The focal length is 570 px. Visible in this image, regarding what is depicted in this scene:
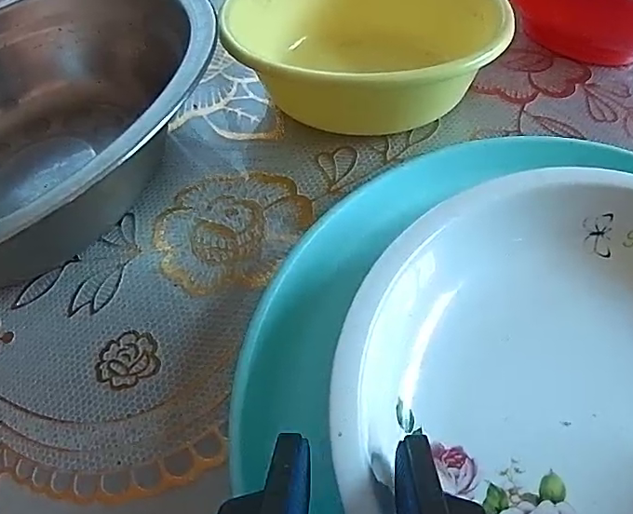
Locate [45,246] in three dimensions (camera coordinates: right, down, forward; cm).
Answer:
(-8.6, -0.5, 16.8)

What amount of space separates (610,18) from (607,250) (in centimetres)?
12.3

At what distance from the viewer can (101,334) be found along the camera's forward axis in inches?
6.85

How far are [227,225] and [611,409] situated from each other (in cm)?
13.7

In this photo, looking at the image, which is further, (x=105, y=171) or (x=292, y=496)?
(x=105, y=171)

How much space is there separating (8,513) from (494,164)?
0.192 m

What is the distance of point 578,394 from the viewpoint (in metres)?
0.141

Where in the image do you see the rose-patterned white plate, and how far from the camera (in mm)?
(596, 358), 146 mm

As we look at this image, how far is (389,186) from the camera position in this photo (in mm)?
182

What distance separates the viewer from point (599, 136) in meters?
0.217

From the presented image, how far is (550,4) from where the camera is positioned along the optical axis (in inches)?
8.91

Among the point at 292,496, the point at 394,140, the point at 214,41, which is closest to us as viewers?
the point at 292,496

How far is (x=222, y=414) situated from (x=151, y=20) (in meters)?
0.161

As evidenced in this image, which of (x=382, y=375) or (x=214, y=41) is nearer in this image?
(x=382, y=375)

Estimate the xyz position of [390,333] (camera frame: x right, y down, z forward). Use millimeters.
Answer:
(18, 19, 140)

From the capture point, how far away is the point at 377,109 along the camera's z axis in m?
0.197

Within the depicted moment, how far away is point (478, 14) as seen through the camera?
0.719ft

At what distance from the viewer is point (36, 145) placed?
0.236m
